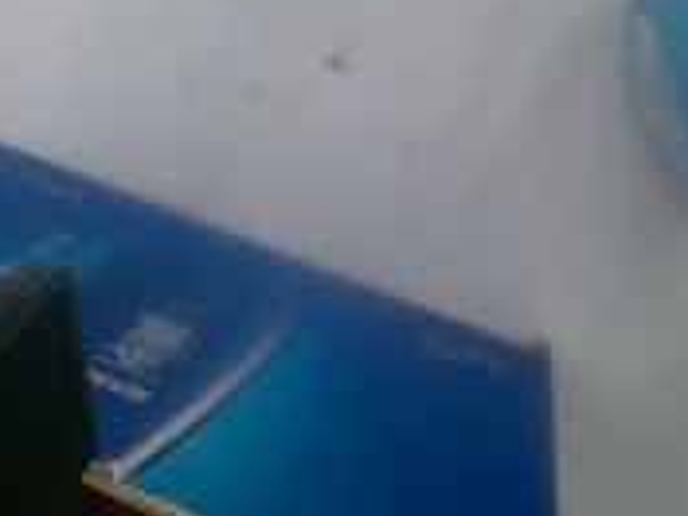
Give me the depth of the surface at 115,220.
31.3 centimeters
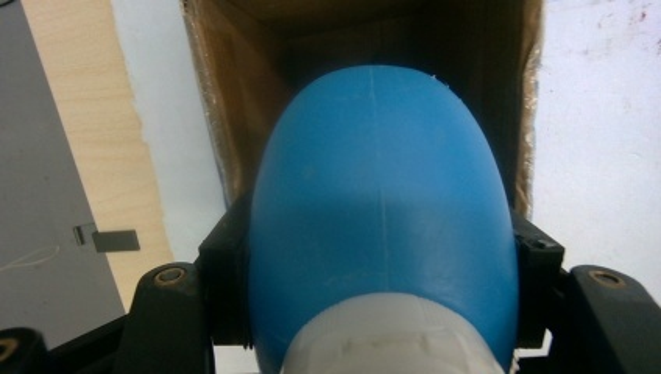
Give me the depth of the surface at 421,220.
6.6 centimeters
